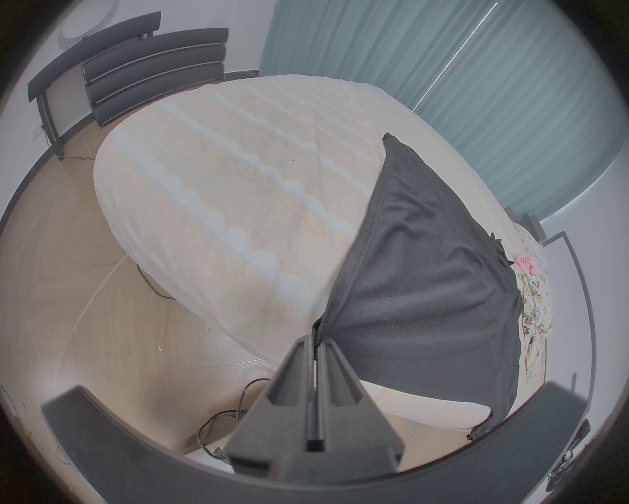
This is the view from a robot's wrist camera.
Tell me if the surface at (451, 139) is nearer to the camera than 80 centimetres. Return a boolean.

false

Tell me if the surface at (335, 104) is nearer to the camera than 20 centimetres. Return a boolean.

false

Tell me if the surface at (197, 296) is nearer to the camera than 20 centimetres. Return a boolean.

true

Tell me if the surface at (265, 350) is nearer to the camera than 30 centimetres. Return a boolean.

true

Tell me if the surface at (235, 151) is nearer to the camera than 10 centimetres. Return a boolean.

false

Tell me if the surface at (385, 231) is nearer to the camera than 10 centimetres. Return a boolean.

false

